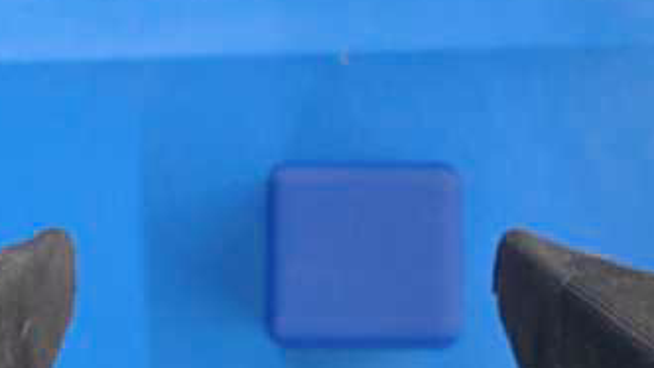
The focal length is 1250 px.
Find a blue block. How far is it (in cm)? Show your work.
Position in the image: (365, 256)
Opposite edges: (268, 255), (461, 255)
Span in pixels = 461 - 268 = 193 px
Physical span ≈ 4.0 cm
Distance from the camera = focal length × physical span / span in pixels = 1250 × 4.0 / 193 = 25.9 cm
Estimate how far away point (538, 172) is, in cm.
30.1
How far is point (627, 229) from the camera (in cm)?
30.0
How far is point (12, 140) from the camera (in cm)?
30.1
